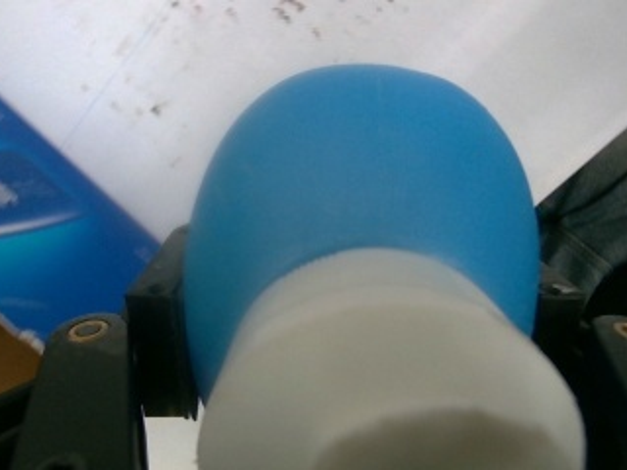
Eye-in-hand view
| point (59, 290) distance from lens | 0.226 m |
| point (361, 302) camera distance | 0.065 m |
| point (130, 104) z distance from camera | 0.319 m |
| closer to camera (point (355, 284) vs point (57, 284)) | point (355, 284) |
